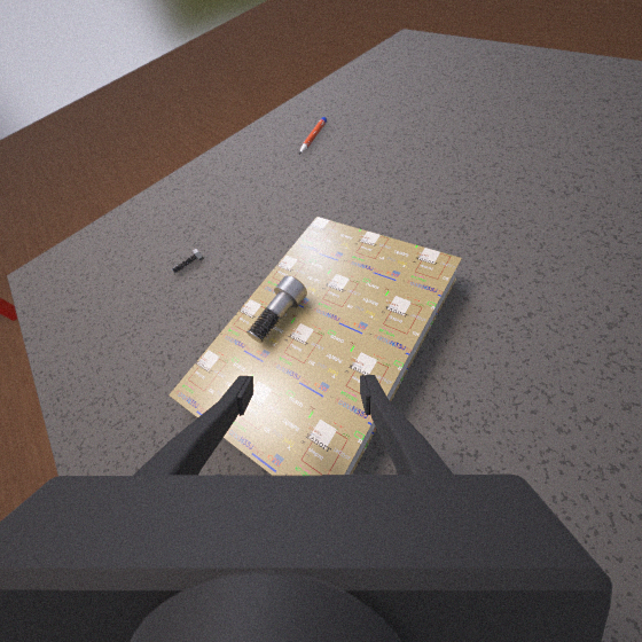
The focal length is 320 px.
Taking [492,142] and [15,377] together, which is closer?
[492,142]

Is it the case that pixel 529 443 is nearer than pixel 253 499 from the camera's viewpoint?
No

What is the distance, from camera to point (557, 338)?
0.24 meters

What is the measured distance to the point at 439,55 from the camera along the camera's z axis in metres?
0.53

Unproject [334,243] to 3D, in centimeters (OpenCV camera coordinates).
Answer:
(1.3, -7.5, 30.6)

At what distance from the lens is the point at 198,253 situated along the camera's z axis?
0.36 meters

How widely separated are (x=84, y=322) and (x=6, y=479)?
4.342 ft

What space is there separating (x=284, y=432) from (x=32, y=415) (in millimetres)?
1594

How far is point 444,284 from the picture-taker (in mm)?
256

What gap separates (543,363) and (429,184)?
233 mm

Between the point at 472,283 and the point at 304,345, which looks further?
the point at 472,283

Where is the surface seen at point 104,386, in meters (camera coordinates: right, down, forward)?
(-0.208, 0.063, 0.305)

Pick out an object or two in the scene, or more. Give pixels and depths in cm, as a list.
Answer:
- book [323, 347]: 24.8 cm
- pen [313, 134]: 45.8 cm
- bolt [278, 307]: 25.4 cm

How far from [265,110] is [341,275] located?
254.8 centimetres

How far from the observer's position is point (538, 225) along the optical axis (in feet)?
1.00

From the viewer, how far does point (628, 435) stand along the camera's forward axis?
20.3cm

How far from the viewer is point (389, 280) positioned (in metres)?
0.27

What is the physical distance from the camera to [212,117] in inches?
95.36
